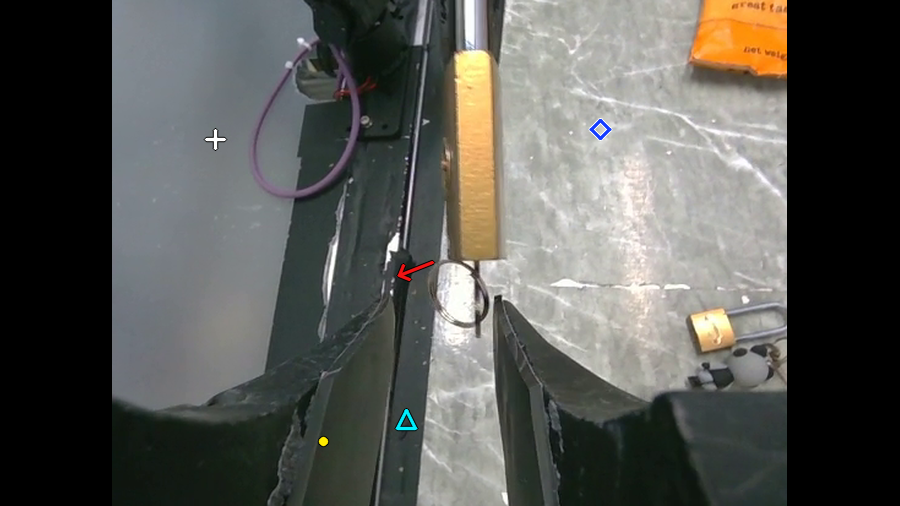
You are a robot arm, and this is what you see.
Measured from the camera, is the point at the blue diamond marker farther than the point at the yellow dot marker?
Yes.
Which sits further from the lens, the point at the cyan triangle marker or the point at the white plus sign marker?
The point at the white plus sign marker.
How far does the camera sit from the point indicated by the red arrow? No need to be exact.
452 mm.
